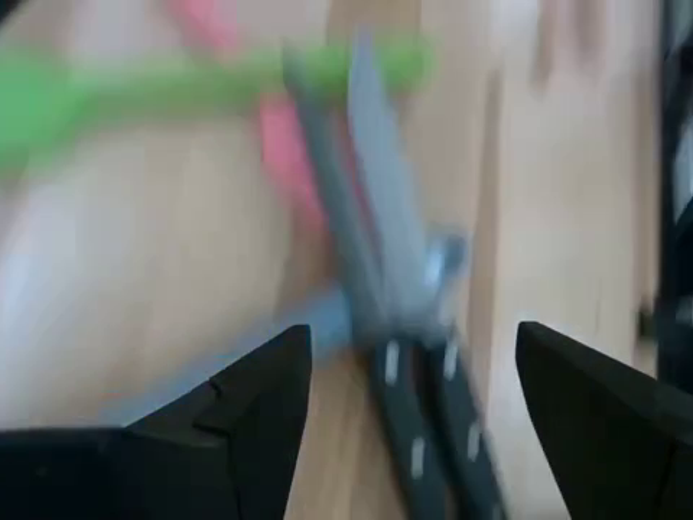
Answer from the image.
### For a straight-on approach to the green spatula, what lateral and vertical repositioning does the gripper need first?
Left by 12.7 cm / up by 5.3 cm.

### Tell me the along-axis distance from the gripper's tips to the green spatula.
~5.8 cm.

